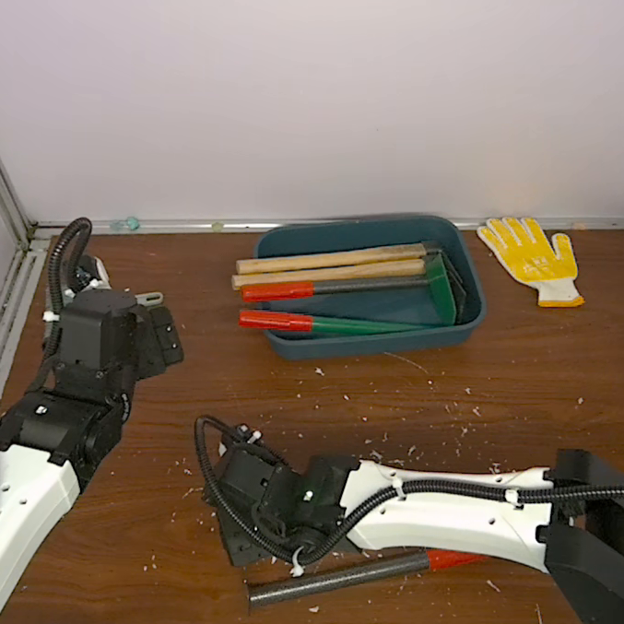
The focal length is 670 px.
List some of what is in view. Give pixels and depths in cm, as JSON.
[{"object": "green tool red grip", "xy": [442, 300], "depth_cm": 105.3}]
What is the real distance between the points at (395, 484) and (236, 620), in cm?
39.4
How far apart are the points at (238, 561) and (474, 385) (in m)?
0.473
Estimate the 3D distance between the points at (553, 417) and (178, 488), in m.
0.552
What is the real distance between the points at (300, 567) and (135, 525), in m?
0.385
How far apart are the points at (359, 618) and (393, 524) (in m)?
0.336
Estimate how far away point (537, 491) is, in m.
0.494
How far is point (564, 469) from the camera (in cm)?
49.6
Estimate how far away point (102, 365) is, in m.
0.590
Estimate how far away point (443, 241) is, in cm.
116.0
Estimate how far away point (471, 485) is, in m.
0.525
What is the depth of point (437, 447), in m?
0.957
